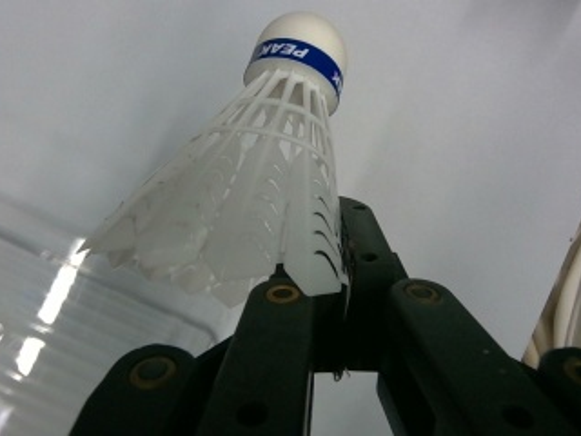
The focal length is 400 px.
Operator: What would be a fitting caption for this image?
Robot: Shuttlecock held by a robot gripper
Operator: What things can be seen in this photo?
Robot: A white shuttlecock, a dark jointed gripper, a clear plastic object at the left and part of a beige object at the right edge are in view, against a pale surface.
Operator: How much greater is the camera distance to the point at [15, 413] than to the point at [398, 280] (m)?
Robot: 0.159
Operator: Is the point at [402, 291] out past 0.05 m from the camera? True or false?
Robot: true
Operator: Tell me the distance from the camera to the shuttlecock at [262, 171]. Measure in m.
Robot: 0.102
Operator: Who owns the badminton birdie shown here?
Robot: The photo can't tell us that.
